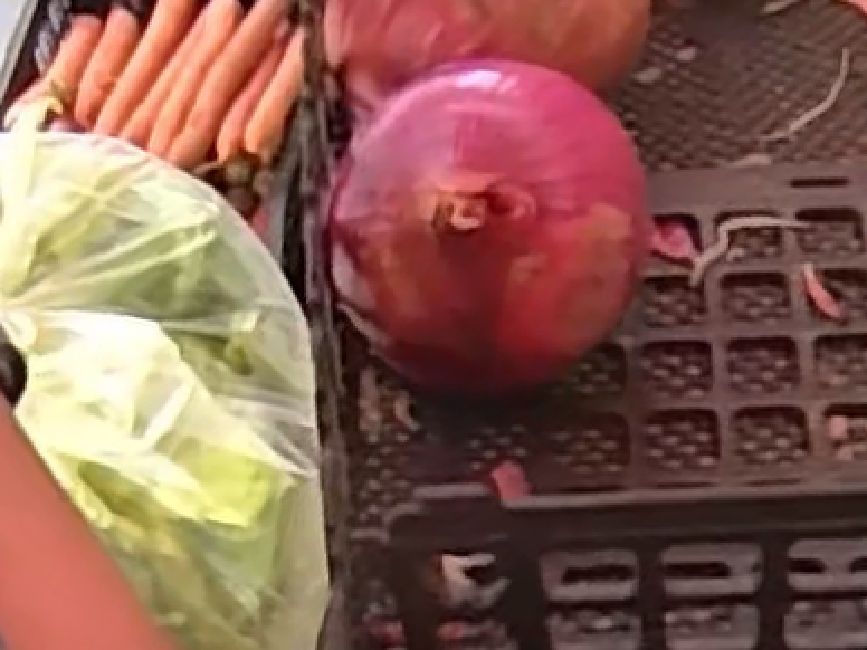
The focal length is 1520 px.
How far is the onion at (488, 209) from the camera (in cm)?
43.6
